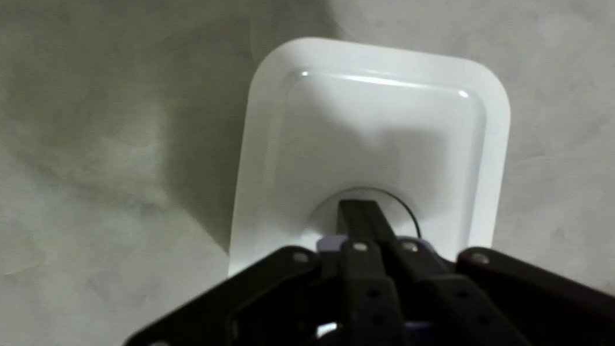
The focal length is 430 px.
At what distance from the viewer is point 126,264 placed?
32.6 cm

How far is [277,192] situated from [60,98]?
8.90 inches

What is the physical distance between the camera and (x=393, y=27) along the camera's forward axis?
32.8 cm

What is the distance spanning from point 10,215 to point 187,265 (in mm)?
137

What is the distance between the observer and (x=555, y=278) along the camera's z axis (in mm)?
116

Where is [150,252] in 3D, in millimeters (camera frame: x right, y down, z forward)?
(-123, 62, 327)

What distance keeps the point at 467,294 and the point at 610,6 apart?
0.356 metres

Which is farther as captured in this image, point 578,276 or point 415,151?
point 578,276

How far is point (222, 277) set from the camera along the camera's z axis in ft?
1.105

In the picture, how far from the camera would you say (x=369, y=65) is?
0.528ft

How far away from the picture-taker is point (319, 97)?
16.4 centimetres

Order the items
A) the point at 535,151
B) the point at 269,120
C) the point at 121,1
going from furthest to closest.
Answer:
the point at 535,151
the point at 121,1
the point at 269,120

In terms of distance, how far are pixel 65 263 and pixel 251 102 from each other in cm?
25.0

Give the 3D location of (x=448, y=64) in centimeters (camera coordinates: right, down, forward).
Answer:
(5.3, -4.1, 16.4)

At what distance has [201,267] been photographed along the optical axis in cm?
33.4

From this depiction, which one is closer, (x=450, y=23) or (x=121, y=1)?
(x=121, y=1)

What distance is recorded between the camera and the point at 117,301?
329 millimetres
